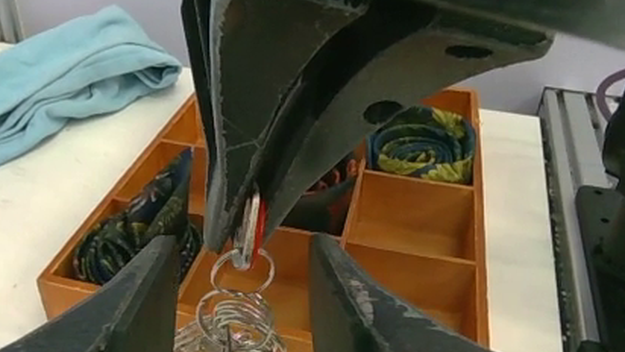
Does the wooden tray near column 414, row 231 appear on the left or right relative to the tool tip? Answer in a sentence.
To bring the tool in line with the wooden tray near column 414, row 231, nudge it right.
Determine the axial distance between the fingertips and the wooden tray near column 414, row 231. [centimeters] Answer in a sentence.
Projected onto the approach axis, the distance from the fingertips to the wooden tray near column 414, row 231 comes to 17.0 cm.
